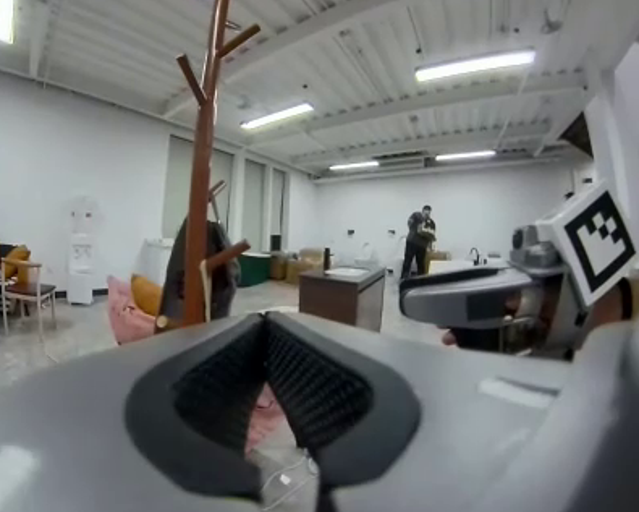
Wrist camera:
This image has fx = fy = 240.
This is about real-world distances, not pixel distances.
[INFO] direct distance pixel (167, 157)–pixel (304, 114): 7.5 ft.
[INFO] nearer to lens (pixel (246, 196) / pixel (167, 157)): Pixel (167, 157).
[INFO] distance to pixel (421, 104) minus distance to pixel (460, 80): 1.5 ft.
